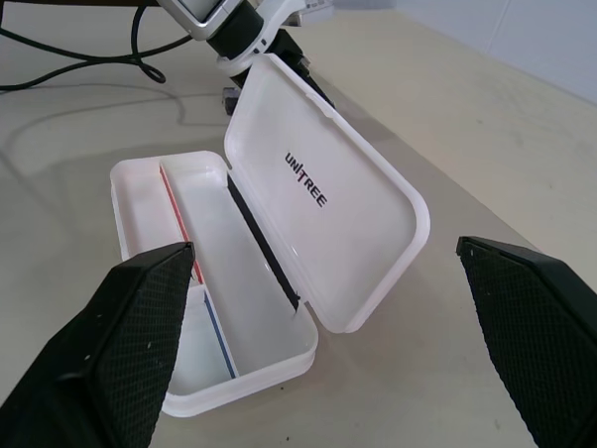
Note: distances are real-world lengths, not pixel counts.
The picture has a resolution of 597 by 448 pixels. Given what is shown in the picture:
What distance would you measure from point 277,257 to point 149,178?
0.438 feet

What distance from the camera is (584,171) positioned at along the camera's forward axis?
0.45 metres

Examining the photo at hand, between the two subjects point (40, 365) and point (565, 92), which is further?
point (565, 92)

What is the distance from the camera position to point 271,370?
0.620 ft

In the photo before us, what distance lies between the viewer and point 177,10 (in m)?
0.28

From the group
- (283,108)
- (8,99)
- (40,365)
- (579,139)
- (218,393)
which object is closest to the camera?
(40,365)

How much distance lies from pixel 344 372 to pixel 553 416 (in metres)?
0.15

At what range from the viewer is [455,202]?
1.180ft

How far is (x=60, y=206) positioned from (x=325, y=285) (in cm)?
20.4

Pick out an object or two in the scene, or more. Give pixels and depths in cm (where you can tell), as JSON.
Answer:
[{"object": "black cable", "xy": [73, 63]}, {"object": "case", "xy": [325, 203], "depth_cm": 21.8}]

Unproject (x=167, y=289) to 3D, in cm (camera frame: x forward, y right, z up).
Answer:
(8.2, -2.8, -1.4)

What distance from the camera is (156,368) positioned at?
7.4 cm

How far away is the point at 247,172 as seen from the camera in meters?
0.29

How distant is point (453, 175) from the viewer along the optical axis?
39.8 centimetres

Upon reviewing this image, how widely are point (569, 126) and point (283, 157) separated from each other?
49.6 centimetres

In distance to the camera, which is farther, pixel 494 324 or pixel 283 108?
pixel 283 108

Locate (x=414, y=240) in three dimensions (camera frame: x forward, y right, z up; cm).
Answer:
(16.4, 4.8, -0.7)

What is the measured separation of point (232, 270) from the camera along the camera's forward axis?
253 mm
